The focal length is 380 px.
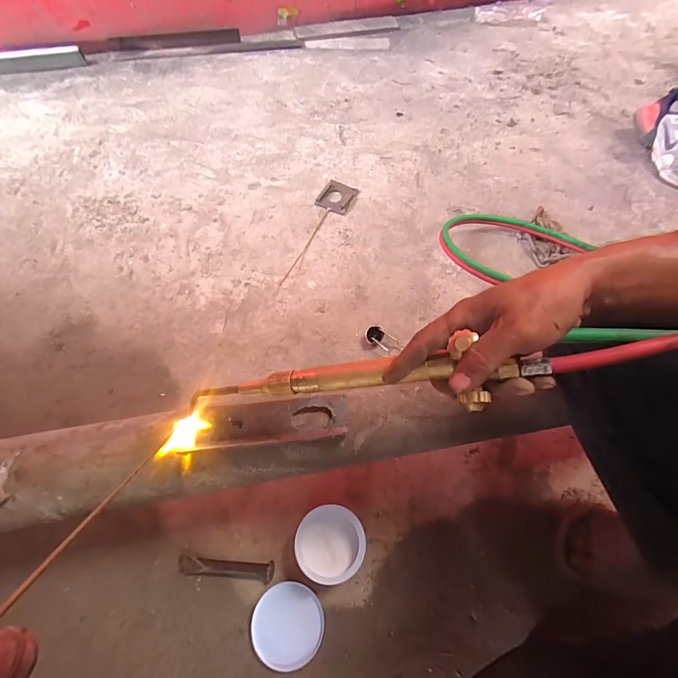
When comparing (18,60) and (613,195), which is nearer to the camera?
(613,195)

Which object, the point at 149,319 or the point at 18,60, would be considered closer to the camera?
the point at 149,319

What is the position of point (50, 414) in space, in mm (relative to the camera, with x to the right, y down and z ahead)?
(-536, 141, 699)

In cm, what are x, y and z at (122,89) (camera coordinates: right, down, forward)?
(-66.6, -76.7, 115.8)

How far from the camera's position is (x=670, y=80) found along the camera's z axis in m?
1.201

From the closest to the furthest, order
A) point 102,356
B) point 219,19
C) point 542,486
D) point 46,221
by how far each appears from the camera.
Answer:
point 542,486
point 102,356
point 46,221
point 219,19

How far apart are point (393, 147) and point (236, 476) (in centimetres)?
97.1

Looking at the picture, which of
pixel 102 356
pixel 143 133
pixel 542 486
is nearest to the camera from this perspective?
pixel 542 486

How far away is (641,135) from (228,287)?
3.898 ft

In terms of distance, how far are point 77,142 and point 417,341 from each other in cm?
123.9

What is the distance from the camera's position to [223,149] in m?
1.054

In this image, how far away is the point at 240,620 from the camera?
563 mm

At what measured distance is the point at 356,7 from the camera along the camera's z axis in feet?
4.378

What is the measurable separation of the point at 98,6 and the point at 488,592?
1.797 m

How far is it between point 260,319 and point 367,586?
52.2 cm

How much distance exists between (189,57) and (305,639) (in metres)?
1.609

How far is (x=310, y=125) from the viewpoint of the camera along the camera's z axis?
110.4 cm

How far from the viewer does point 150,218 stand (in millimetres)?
929

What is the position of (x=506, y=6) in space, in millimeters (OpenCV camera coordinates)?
(605, -1201, 1361)

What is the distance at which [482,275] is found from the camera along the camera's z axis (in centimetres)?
69.8

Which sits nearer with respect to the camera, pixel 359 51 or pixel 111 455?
pixel 111 455

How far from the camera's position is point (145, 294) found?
83.0 cm

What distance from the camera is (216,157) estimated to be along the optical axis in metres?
1.036
